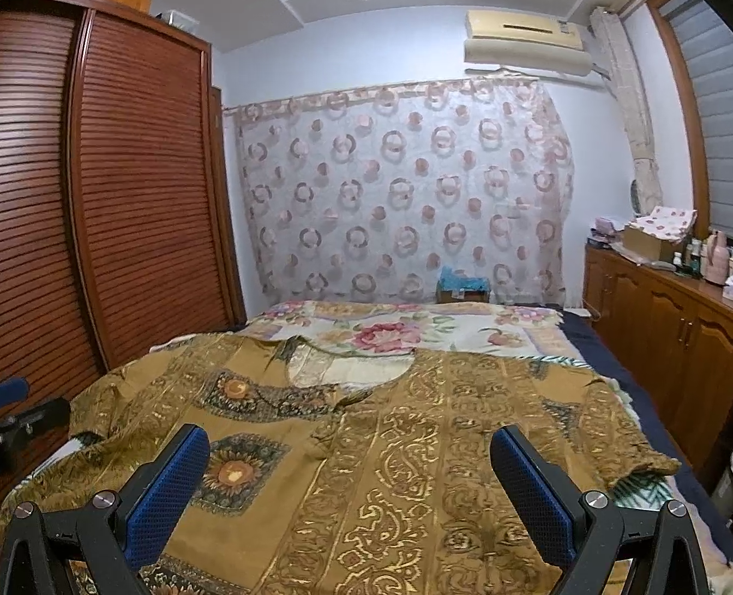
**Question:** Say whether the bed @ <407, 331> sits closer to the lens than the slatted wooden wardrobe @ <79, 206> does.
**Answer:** No

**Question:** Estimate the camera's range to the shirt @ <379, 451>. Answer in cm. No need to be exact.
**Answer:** Around 31cm

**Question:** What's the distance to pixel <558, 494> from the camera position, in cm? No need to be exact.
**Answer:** Around 7cm

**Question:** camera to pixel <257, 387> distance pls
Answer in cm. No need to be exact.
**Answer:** Around 42cm

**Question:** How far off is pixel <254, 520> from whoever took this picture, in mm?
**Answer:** Around 222mm

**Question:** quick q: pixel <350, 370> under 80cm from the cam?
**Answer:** Yes

